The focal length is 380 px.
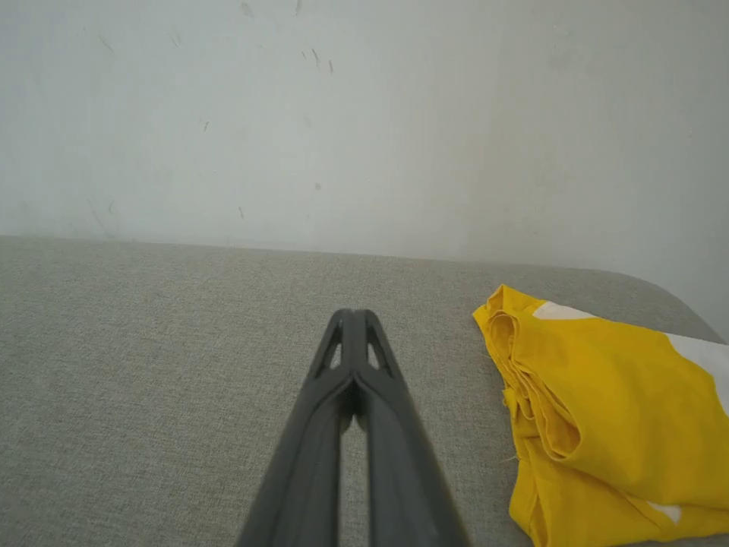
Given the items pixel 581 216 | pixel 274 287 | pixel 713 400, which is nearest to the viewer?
pixel 713 400

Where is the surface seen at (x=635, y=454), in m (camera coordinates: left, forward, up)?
(-0.144, 0.198, -0.096)

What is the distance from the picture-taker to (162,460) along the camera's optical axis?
0.688ft

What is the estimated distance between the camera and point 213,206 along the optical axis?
0.58 meters

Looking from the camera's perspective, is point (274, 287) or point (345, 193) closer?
point (274, 287)

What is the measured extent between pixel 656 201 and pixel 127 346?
24.91 inches

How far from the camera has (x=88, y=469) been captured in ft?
0.67

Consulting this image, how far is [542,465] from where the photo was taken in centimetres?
20.1

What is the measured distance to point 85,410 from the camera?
9.21 inches

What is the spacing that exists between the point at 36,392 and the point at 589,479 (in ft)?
1.14

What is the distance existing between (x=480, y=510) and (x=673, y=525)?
9.6cm

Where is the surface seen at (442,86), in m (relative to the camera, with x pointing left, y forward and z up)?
(-0.094, 0.455, 0.227)

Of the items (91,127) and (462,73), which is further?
(91,127)

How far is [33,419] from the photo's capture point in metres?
0.23

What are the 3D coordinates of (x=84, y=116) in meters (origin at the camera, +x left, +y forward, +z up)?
(0.409, 0.525, 0.230)

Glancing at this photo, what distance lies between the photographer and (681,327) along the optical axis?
1.166 feet

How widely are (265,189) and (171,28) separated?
0.23 meters

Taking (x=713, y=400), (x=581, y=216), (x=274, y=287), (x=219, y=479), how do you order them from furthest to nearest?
(x=581, y=216) → (x=274, y=287) → (x=713, y=400) → (x=219, y=479)

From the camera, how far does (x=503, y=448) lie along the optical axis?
225 millimetres

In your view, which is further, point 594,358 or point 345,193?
point 345,193

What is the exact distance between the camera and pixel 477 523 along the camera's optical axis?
0.626ft

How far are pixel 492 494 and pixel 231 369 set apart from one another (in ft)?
0.61

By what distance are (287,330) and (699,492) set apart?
275 mm
